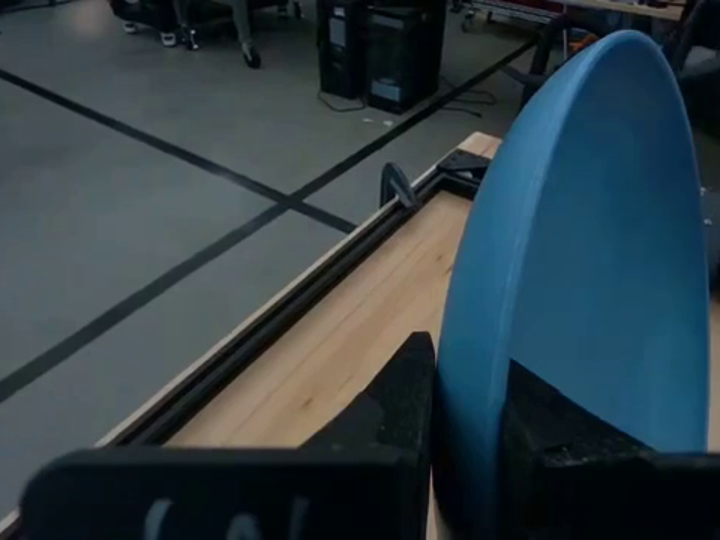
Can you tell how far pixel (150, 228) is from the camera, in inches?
80.5 inches
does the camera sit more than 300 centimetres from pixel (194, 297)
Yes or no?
No
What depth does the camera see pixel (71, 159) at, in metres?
2.465 metres
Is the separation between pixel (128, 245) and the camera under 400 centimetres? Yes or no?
Yes
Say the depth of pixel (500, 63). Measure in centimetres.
362.0 centimetres
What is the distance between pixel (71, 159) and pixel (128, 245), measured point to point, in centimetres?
83.3 centimetres
